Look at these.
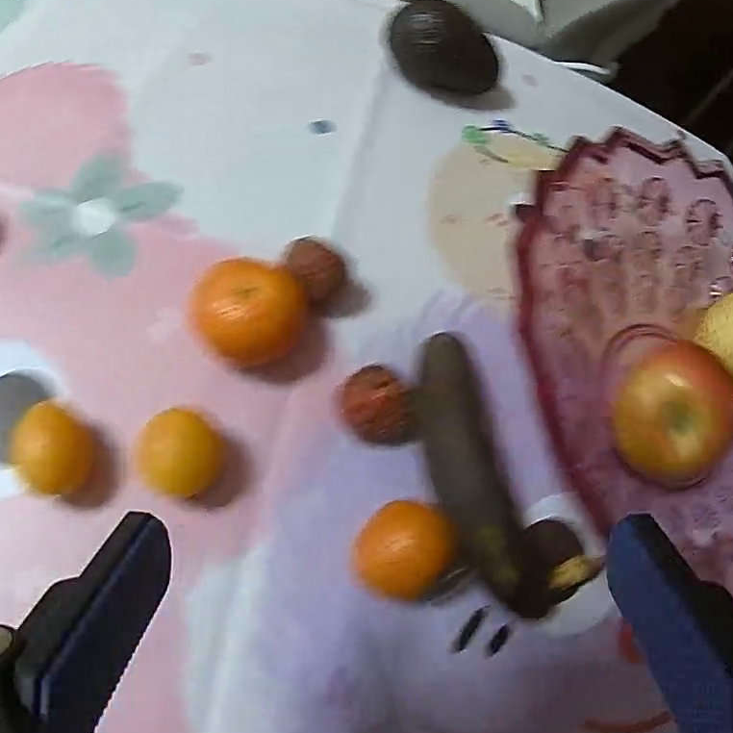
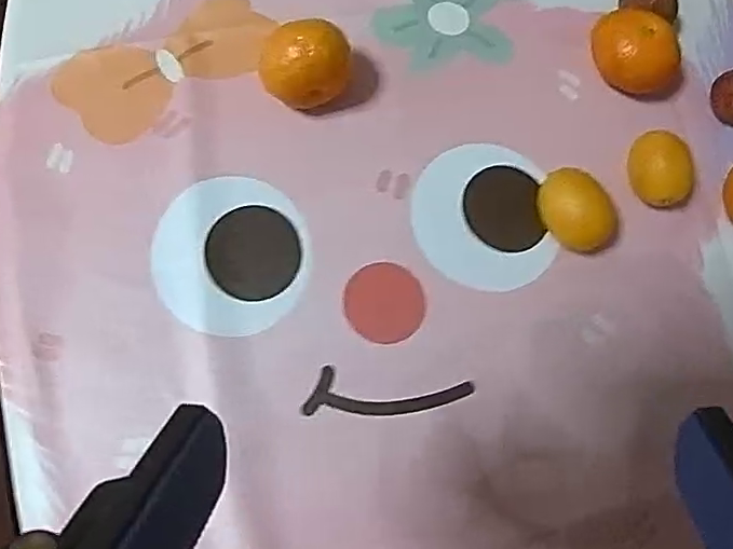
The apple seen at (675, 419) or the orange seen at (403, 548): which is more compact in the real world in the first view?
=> the orange
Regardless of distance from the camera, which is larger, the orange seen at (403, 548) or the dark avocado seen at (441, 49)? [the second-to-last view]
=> the dark avocado
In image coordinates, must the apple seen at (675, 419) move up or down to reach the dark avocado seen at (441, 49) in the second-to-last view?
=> up
